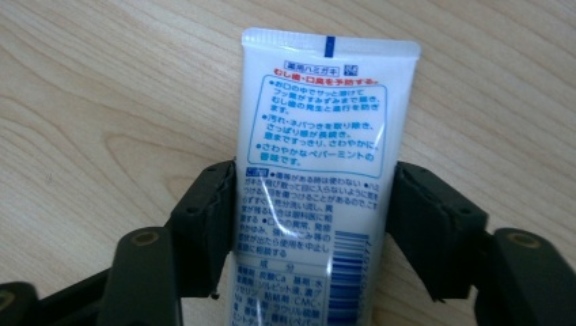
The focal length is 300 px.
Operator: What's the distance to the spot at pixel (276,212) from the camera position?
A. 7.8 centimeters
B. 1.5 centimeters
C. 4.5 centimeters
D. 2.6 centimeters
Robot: A
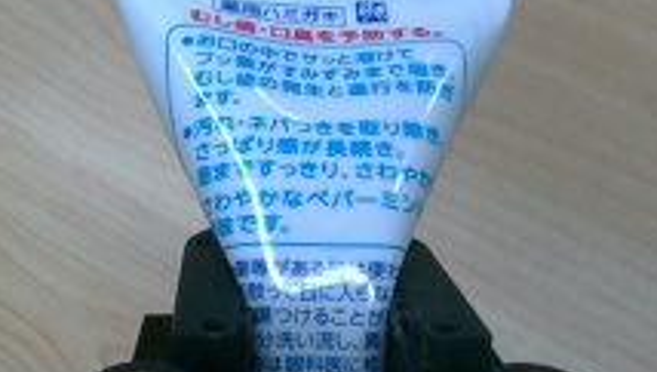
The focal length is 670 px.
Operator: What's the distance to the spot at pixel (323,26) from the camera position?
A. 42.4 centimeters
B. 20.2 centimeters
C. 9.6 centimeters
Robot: C
